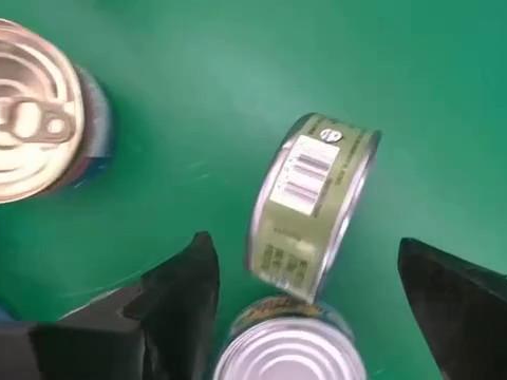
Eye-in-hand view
To have my jaws aim straight at the gold-lidded tin @ (6, 110), which way in my camera view: up or down?
1) down
2) up
2)
In order to align with the gold-lidded tin @ (6, 110), should the arm translate left or right?
1) right
2) left
2)
What is the remaining forward travel for the fingers to reach the silver-lidded tin @ (285, 346)?
1) 5.8 cm
2) 1.0 cm
3) 1.8 cm
4) 3.2 cm
4)
3 cm forward along the gripper axis — would that still leave it short of the gold-lidded tin @ (6, 110)?
1) No
2) Yes
2)
Gripper needs to face the silver-lidded tin @ (285, 346). What's the shift across and up/down?
1) left 0.8 cm, down 7.2 cm
2) left 0.8 cm, up 7.2 cm
1)
